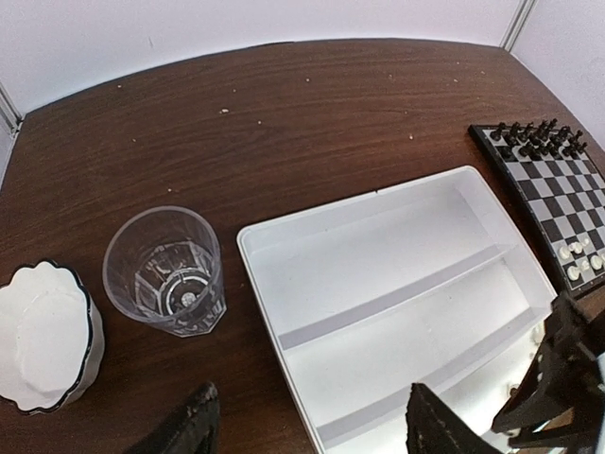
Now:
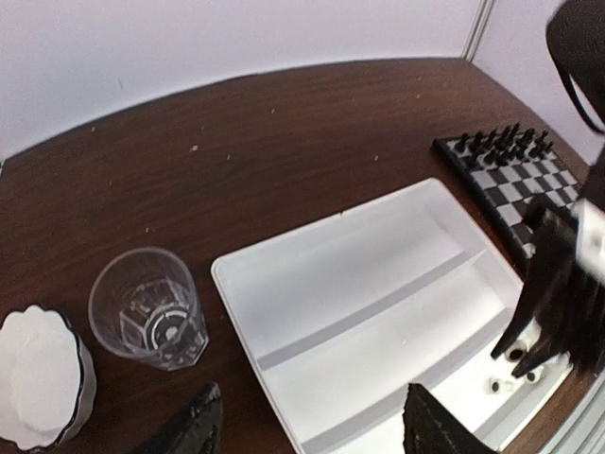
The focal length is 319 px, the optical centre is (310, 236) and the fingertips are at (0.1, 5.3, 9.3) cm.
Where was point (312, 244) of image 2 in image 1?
[342, 221]
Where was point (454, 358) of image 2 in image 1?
[477, 353]
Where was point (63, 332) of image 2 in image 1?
[74, 290]
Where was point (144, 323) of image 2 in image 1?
[159, 286]
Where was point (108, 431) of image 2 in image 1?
[113, 396]
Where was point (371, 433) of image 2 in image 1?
[388, 424]
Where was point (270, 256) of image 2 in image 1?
[299, 229]
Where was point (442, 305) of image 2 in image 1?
[470, 298]
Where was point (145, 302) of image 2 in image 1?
[163, 263]
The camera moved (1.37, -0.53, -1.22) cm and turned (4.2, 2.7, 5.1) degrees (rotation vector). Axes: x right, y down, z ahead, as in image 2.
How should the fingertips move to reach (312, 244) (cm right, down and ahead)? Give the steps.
In image 1: (342, 221)
Lens distortion: small
With the camera's turn undone = (342, 221) rotated by (-4.2, -2.7, -5.1) degrees = (326, 242)
Shift in x = 326 - 312 = 14 px
Pixels from centre = 326 - 310 = 16 px
Depth = (focal length × move right - pixels from centre × move ahead) / shift = (319 × 1.37 - 16 × (-1.22)) / 14 = (437.03 - (-19.52)) / 14 = 456.55 / 14 = 32.6 cm
Right of the camera = (x - centre x) × depth / focal length = (312 - 310) × 32.6 / 319 = 0.2 cm
Down from the camera = (y - centre y) × depth / focal length = (244 - 236) × 32.6 / 319 = 0.8 cm
Offset = (right, down, depth) - fingertips = (0.2, 0.8, 32.6) - (0.1, 5.3, 9.3) = (0.1, -4.5, 23.3) cm
Is that point where the fingertips would close? no
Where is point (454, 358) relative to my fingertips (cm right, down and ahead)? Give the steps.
In image 1: (477, 353)
Lens distortion: too large to triangulate
Estimated depth ≈ 27.3 cm
Right of the camera ≈ 13.9 cm
Down from the camera ≈ 11.9 cm
Offset = (right, down, depth) - fingertips = (13.9, 11.9, 27.3) - (0.1, 5.3, 9.3) = (13.8, 6.6, 18.0) cm
Is that point where the fingertips would close? no
